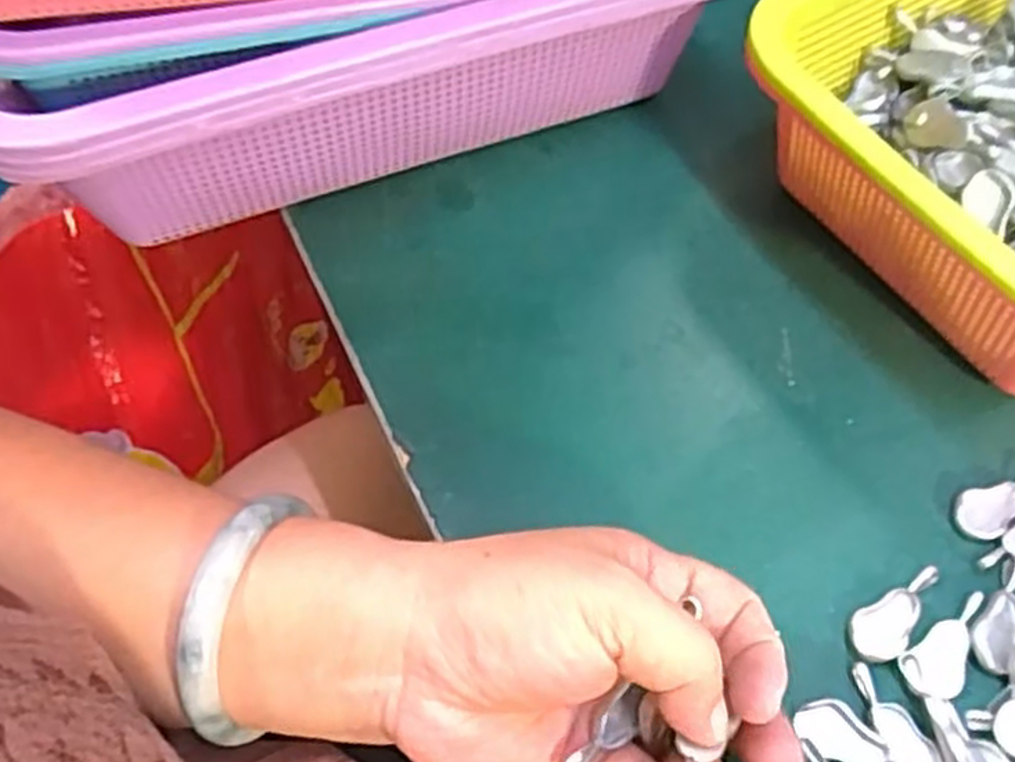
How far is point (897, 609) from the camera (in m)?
0.308
